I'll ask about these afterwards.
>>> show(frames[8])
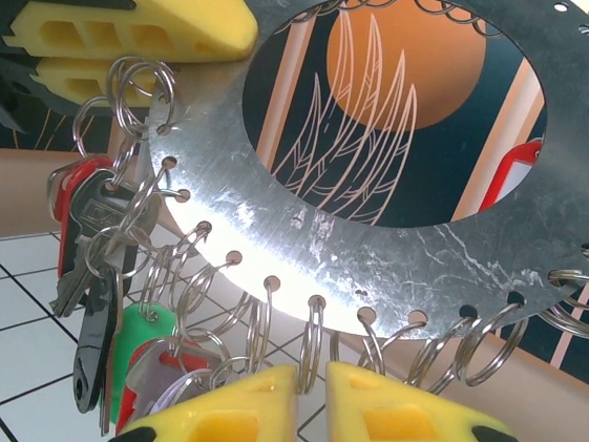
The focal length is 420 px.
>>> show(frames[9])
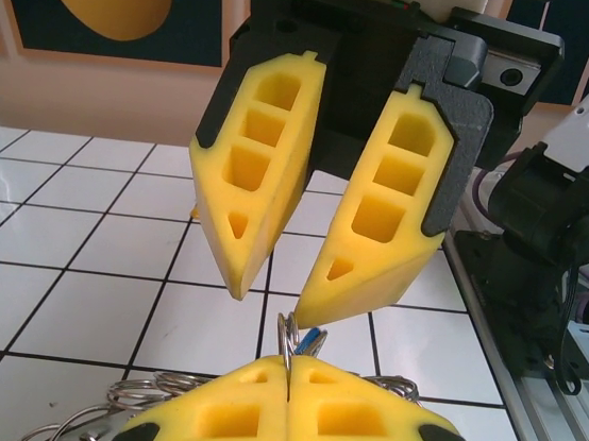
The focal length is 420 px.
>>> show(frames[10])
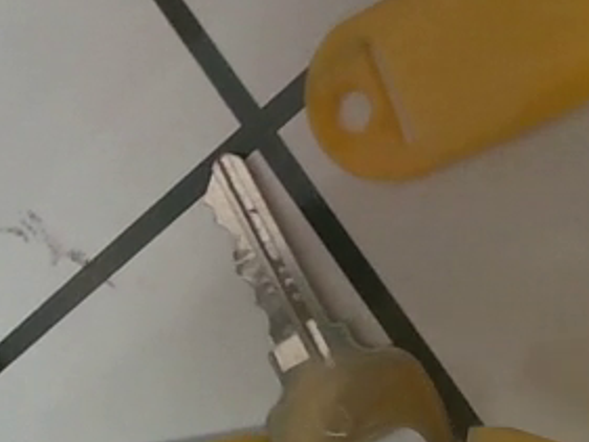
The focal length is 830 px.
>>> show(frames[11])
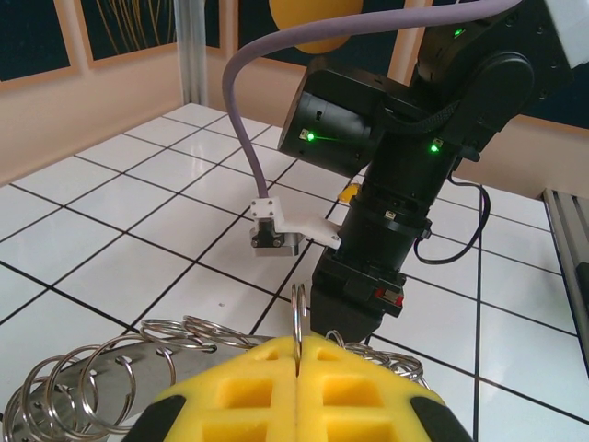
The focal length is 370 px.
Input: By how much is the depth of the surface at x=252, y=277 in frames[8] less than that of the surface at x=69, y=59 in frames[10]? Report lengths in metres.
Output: 0.032
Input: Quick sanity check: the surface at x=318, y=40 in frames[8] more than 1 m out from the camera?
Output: No
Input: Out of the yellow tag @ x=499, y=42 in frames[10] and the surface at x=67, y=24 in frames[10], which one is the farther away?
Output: surface at x=67, y=24 in frames[10]
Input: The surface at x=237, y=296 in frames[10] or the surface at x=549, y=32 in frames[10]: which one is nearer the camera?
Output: surface at x=549, y=32 in frames[10]
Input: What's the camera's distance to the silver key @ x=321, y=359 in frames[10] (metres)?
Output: 0.113
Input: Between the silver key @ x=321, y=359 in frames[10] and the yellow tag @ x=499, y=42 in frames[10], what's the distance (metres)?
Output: 0.048
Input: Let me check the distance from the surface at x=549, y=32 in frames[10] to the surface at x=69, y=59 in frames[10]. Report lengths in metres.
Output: 0.073
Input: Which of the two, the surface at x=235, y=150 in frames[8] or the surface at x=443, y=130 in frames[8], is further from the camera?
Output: surface at x=443, y=130 in frames[8]
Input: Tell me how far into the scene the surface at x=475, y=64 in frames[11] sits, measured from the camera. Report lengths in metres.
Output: 0.204
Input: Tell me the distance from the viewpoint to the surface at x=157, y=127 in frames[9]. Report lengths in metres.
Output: 0.691
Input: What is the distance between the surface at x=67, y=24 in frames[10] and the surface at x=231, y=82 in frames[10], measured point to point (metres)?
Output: 0.030
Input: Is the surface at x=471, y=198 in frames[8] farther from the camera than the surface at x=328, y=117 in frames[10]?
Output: Yes
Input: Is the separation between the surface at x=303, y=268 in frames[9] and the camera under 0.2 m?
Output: No
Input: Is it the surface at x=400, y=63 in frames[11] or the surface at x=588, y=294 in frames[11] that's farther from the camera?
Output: surface at x=400, y=63 in frames[11]
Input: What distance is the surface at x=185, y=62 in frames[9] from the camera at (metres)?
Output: 0.635
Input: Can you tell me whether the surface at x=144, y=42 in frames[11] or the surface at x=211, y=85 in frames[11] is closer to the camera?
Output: surface at x=144, y=42 in frames[11]
